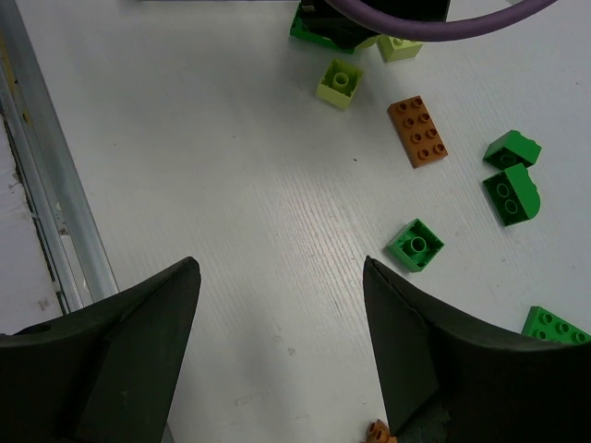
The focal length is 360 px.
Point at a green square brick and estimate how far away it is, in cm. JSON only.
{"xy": [339, 83], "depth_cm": 33.0}
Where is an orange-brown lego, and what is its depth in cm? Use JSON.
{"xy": [423, 145], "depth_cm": 32.8}
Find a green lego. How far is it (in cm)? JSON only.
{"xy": [416, 245], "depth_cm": 30.5}
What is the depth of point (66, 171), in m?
0.301
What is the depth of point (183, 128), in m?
0.318
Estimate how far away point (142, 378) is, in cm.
9.6
